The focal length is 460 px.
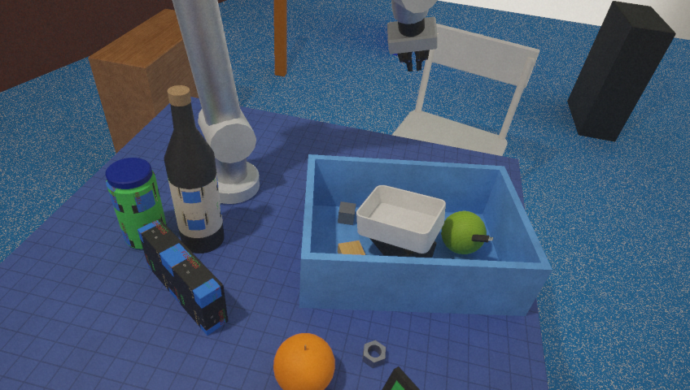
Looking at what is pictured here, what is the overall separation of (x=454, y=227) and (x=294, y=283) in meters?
0.298

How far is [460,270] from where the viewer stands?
692mm

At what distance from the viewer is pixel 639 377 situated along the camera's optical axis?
166.2cm

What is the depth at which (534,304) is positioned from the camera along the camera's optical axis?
794 millimetres

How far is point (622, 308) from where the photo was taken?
6.219 feet

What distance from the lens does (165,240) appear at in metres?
0.710

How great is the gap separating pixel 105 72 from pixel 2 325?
4.269ft

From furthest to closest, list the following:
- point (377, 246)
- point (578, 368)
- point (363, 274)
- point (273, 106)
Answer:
1. point (273, 106)
2. point (578, 368)
3. point (377, 246)
4. point (363, 274)

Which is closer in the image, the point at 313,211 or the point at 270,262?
the point at 270,262

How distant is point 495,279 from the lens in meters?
0.707

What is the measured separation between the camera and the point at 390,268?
0.687m

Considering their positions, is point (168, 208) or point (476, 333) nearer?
point (476, 333)

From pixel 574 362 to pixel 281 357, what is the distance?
1.476 metres

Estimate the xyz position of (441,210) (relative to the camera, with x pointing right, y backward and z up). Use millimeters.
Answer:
(160, -764, -26)

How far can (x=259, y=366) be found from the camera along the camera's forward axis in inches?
26.21

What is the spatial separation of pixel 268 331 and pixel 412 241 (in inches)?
10.49

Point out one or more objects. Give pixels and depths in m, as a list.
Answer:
- tray (403, 215): 0.822 m
- block (347, 213): 0.879 m
- bottle (193, 178): 0.706 m
- jar (134, 197): 0.730 m

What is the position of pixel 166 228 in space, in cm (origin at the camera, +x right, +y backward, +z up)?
(-28.3, -72.8, -5.4)
